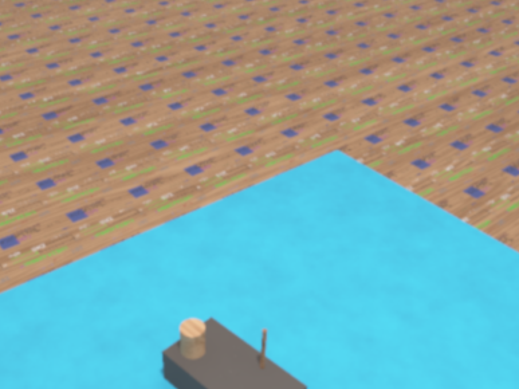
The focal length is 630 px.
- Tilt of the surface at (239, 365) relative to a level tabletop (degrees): 0
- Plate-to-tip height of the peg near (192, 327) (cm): 4.1
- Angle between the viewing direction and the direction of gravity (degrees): 56
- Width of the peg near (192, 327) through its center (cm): 3.2
